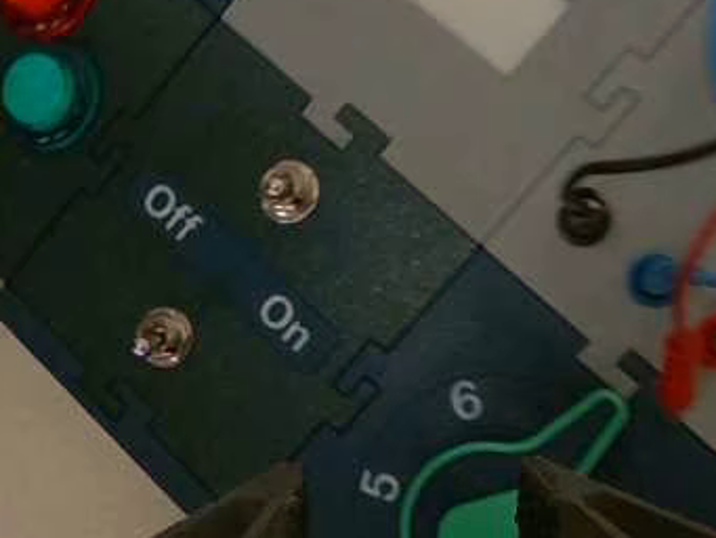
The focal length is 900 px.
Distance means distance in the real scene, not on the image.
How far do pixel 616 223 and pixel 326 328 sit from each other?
80 mm

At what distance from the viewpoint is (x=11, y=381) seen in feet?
1.173

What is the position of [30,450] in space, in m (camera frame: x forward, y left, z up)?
(0.353, 0.131, -0.073)

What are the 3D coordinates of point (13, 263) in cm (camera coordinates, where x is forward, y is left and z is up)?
(26.5, 10.1, 0.1)

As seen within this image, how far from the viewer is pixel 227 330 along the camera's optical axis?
0.811 ft

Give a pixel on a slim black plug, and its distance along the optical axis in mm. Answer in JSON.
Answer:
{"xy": [574, 217], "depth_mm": 226}

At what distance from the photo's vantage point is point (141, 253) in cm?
25.6

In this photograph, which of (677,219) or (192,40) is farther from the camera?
(192,40)

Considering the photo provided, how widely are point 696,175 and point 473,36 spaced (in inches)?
2.66

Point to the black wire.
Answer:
[677, 154]

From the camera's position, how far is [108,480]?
1.127ft

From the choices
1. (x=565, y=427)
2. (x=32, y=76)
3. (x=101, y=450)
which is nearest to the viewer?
(x=565, y=427)

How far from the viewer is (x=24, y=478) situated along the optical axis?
35.2cm

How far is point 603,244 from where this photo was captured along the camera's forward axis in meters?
0.226

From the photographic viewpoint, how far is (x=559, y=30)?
0.771 feet

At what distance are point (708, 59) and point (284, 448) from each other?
0.148 meters

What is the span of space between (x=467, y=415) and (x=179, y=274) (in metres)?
0.089

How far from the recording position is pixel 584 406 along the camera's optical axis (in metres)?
0.203

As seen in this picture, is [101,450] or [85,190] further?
[101,450]
